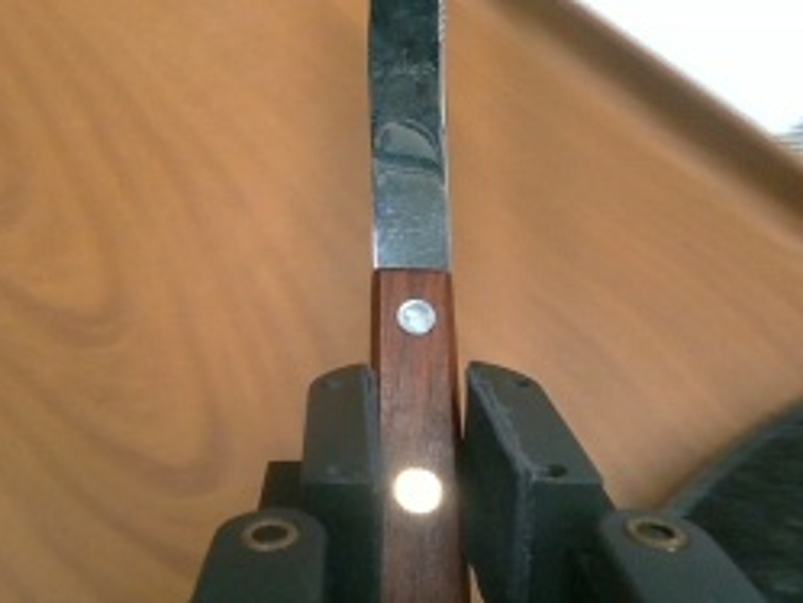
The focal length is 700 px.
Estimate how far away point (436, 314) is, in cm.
10.0
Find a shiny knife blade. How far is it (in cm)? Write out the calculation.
Position in the image: (417, 204)
Opposite edges: (374, 134), (444, 132)
Size in the image = sqrt((444 - 374)^2 + (134 - 132)^2) = 70 px
True size: about 1.1 cm
Depth = focal length * true size / size in the image = 700 * 1.1 / 70 = 11.0 cm
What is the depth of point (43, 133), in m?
0.192
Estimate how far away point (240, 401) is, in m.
0.160
